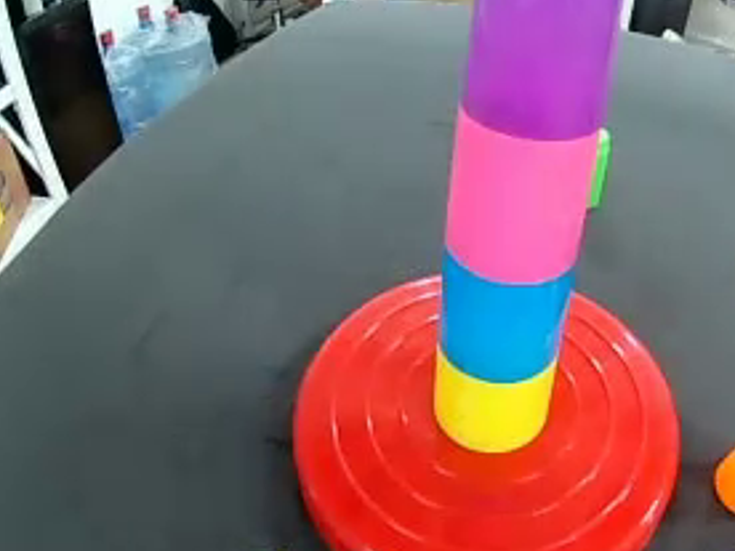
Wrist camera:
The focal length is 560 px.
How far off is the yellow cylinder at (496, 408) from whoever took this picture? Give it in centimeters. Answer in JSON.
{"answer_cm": 19.3}

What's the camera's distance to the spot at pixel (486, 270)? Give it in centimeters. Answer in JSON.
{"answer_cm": 15.8}

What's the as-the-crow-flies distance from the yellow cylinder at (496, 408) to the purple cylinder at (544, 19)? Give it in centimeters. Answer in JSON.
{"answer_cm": 13.4}

